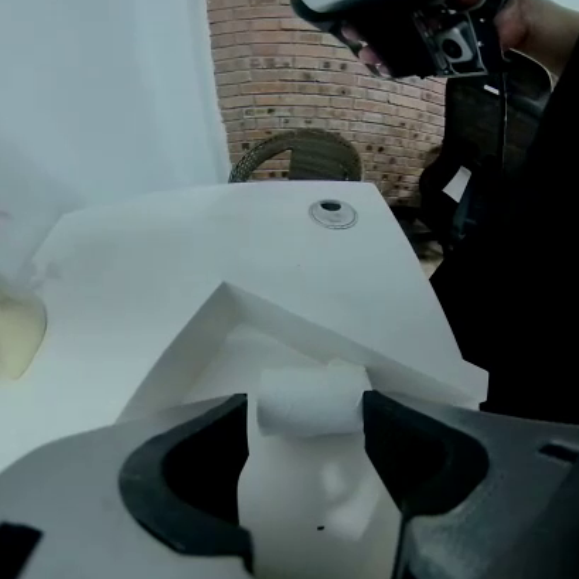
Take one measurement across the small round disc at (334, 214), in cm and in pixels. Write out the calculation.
True span ~ 6.4 cm
Opposite edges: (310, 214), (356, 214)
Span in pixels = 356 - 310 = 46 px
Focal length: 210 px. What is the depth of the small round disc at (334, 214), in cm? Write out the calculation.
Distance from the camera = focal length * true span / span in pixels = 210 * 6.4 / 46 = 29.2 cm
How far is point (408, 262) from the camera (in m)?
0.240
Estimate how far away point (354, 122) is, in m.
0.942
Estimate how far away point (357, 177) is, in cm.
67.6
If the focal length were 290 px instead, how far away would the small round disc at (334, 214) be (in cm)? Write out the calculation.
Distance from the camera = focal length * true span / span in pixels = 290 * 6.4 / 46 = 40.3 cm
